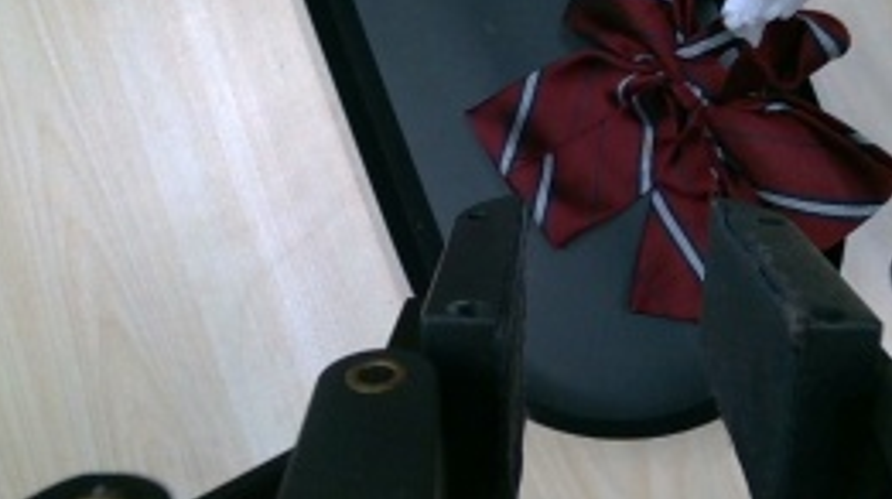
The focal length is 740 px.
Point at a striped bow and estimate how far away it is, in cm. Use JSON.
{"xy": [671, 117], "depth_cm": 26.1}
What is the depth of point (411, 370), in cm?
7.1
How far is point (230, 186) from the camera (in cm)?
29.4
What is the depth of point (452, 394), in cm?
7.5
